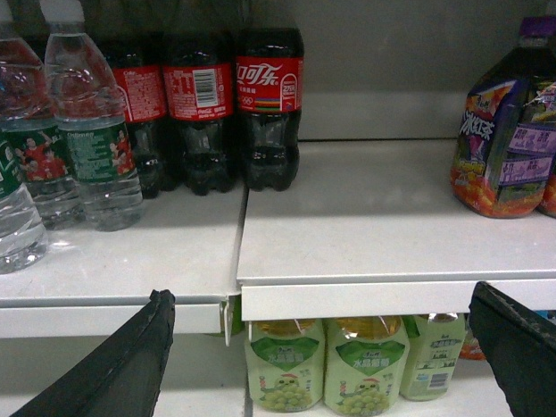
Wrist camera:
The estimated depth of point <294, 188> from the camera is 18.2 inches.
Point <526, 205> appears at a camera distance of 15.0 inches.
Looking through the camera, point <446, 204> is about 16.7 inches away.
